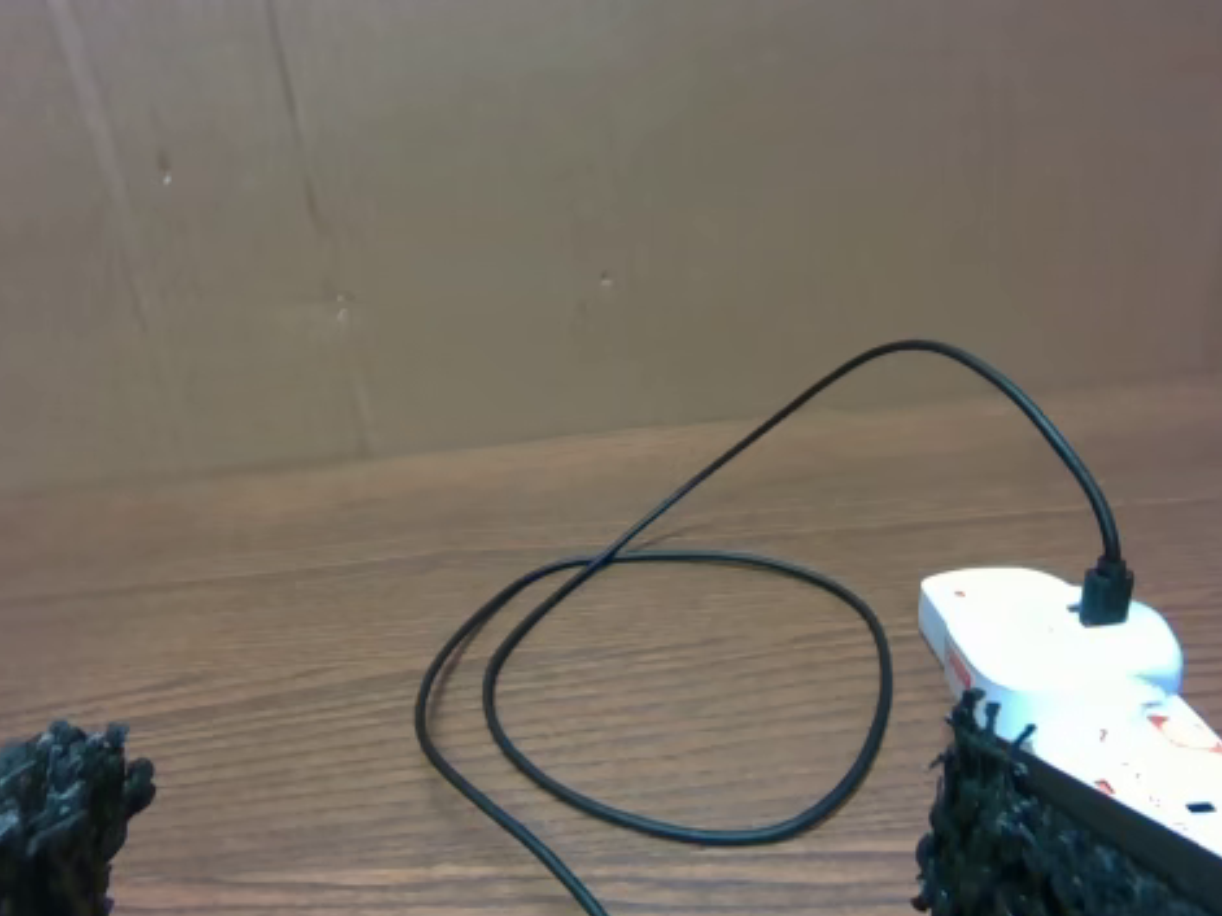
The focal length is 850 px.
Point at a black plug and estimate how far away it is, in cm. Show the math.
Pixel: (1106, 587)
Opposite edges: (1102, 624), (1111, 560)
Span in pixels = sqrt((1111 - 1102)^2 + (624 - 560)^2) = 65 px
Real span ≈ 2.3 cm
Depth = focal length * real span / span in pixels = 850 * 2.3 / 65 = 30.1 cm
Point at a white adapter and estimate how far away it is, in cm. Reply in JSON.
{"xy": [1078, 678], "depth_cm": 27.4}
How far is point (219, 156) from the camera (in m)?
0.567
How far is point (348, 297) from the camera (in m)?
0.602
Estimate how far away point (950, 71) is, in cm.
51.8
